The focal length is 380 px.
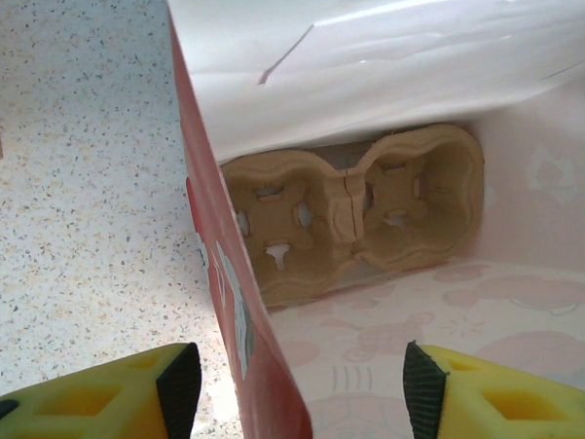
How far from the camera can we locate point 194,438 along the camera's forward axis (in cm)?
30.1

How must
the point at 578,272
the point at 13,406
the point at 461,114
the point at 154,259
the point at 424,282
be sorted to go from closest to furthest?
the point at 13,406 < the point at 578,272 < the point at 461,114 < the point at 424,282 < the point at 154,259

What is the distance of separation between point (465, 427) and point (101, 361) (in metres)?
0.294

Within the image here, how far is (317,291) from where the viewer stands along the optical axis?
0.914 ft

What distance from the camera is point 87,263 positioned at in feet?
0.936

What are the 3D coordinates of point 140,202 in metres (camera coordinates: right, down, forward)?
(-0.117, -0.013, 0.294)

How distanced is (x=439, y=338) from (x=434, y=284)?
82mm

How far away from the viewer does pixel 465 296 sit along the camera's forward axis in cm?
23.2

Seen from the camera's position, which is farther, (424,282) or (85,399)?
(424,282)

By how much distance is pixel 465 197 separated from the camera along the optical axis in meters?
0.289

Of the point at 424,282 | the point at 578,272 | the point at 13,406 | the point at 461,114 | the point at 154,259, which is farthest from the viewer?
the point at 154,259

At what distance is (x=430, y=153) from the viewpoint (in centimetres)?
29.8

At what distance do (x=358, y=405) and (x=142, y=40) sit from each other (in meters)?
0.295

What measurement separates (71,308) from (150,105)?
0.165 meters

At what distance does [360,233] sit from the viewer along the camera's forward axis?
0.275m

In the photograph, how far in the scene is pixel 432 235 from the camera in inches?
12.00

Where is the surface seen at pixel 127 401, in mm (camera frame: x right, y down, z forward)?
(-28, 30, 63)

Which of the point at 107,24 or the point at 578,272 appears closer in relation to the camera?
the point at 578,272

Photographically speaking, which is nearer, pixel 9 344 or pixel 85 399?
pixel 85 399

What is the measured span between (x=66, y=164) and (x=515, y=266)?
334 mm

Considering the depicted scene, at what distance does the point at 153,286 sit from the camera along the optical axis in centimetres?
29.5

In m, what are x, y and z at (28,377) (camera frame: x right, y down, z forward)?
(-0.194, 0.116, 0.276)
